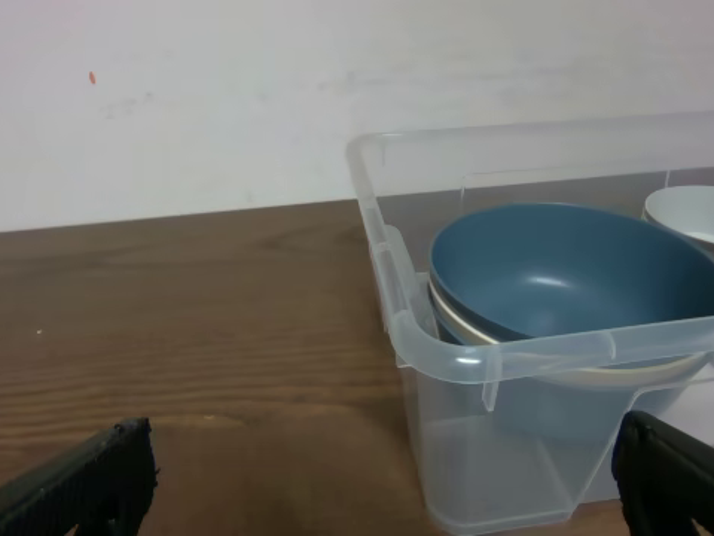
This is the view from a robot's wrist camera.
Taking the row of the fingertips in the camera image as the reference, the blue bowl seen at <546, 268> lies above it.
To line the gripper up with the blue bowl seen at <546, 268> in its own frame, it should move 12.5cm right and 8.2cm down.
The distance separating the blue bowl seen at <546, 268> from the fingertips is 28.8cm.
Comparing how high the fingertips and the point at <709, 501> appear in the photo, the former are higher.
